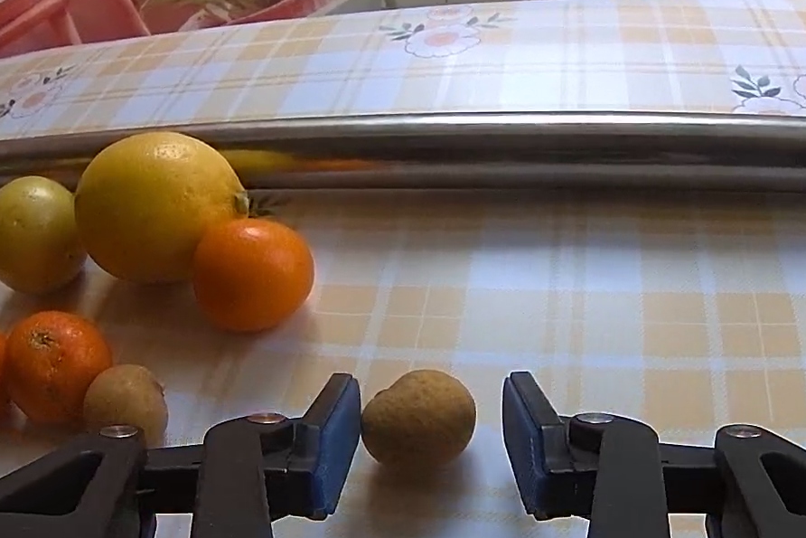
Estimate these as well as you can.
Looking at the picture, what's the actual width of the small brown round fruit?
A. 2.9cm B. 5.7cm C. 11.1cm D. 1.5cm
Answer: A. 2.9cm
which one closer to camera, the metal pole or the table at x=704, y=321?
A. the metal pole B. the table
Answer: B. the table
